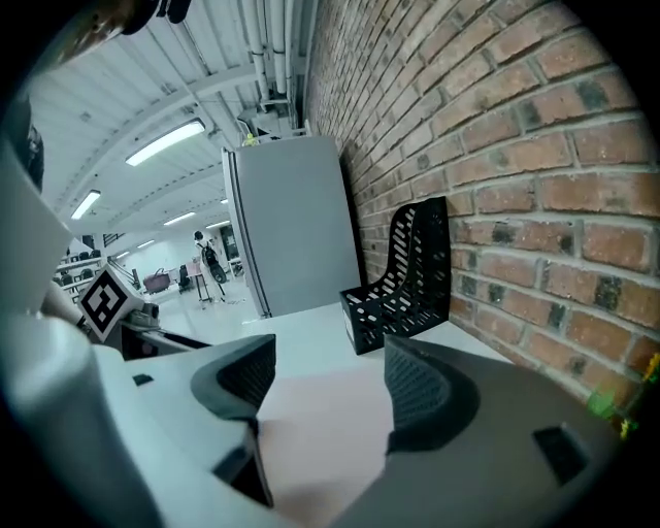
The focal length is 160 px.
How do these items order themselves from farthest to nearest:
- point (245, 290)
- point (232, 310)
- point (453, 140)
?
point (245, 290) > point (232, 310) > point (453, 140)

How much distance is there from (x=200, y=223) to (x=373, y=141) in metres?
4.992

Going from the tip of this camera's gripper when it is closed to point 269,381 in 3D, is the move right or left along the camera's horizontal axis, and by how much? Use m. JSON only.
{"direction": "left", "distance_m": 0.026}

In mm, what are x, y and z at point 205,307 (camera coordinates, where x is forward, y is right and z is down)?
(3048, -2907, 1065)

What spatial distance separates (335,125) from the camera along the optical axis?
72.4 centimetres

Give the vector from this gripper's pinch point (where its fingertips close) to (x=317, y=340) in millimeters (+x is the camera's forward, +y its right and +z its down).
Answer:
(284, -24, 156)

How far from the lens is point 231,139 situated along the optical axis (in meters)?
1.850

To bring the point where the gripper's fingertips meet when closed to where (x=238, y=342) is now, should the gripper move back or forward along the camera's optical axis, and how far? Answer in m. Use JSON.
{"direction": "back", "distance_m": 0.039}

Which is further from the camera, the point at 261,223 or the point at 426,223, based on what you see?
the point at 261,223

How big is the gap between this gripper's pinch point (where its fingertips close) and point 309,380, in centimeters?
24.7

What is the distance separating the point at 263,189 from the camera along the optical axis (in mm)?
630

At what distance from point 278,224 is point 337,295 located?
0.447 meters

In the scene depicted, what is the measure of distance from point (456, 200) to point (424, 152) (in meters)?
0.144

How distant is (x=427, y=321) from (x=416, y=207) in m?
0.282

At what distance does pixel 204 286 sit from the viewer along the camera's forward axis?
3.259 meters

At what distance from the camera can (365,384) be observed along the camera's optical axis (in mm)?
238

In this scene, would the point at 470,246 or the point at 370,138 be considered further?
the point at 370,138

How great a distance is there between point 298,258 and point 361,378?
55.8 centimetres

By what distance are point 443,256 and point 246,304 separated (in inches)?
132.50

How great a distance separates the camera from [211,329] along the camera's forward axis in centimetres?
215.7

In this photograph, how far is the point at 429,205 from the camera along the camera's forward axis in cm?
27.6

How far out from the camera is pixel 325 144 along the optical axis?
0.643 meters

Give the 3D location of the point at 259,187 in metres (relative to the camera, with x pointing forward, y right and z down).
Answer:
(0.625, -0.311, -0.340)

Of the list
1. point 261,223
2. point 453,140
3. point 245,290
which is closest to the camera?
point 453,140

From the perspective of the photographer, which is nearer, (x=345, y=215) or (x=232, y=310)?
(x=345, y=215)

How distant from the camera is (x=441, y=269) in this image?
30.6cm

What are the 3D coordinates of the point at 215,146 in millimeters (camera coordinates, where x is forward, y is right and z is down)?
(1892, -1899, -1940)
